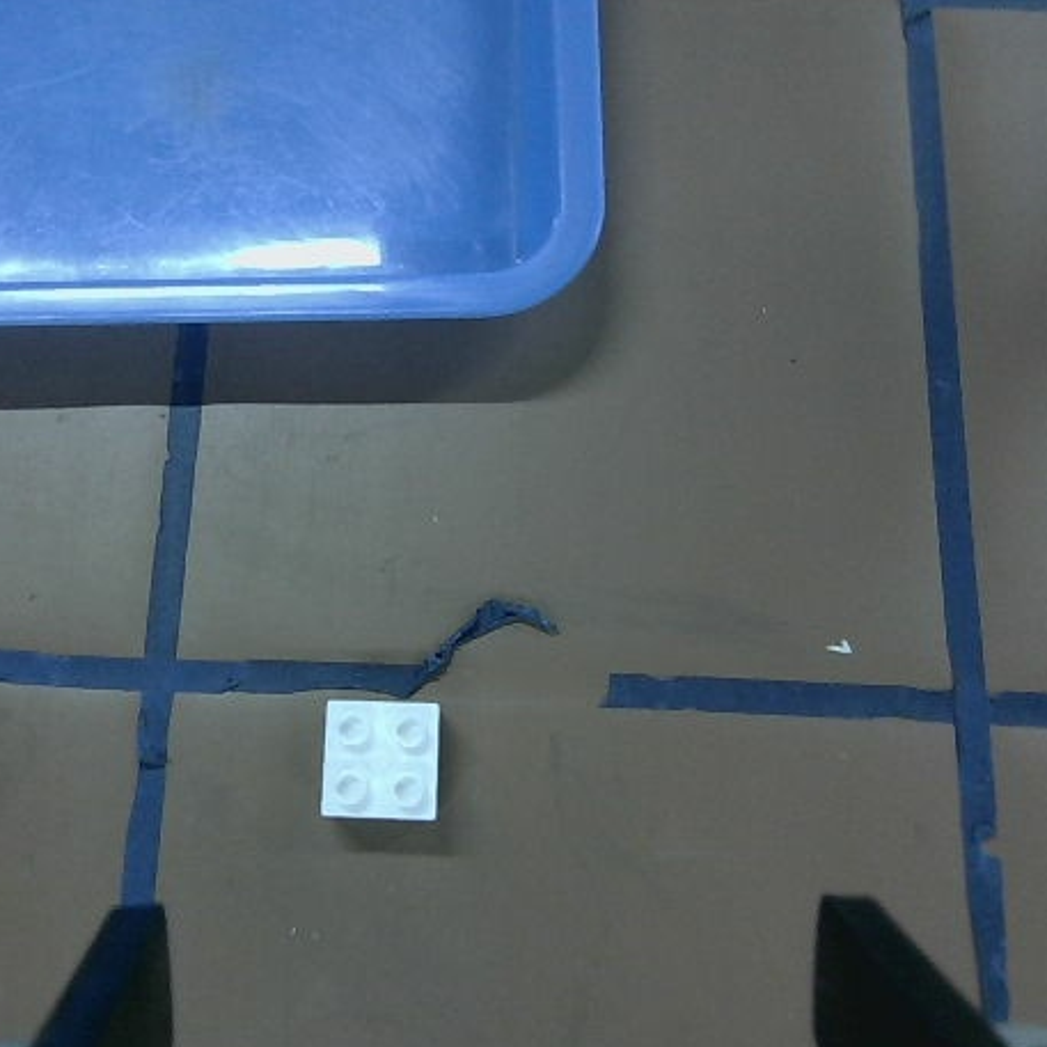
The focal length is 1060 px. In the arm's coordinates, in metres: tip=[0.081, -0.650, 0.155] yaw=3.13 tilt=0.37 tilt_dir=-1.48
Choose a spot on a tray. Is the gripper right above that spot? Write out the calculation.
Tray: at (175, 154)
Spot straight below the gripper: (475, 888)
Error right in the picture ≈ -0.096 m
Error up in the picture ≈ 0.241 m
Picture right, in the arm's axes = (cos(yaw), sin(yaw)) = (cos(3.13), sin(3.13)) = (-1.000, 0.012)
Picture up, in the arm's axes = (-sin(yaw), cos(yaw)) = (-0.012, -1.000)
Move = error right × picture right + error up × picture up = -0.096 × (-1.000, 0.012) + 0.241 × (-0.012, -1.000) = (0.093, -0.242) m
Target = tip + move = (0.081, -0.650) + (0.093, -0.242) = (0.174, -0.892) m
Distance to move = √(0.093² + (-0.242)²) = 0.259 m
Lined up (within 0.02 m)? 0.259 ≥ 0.02, so no
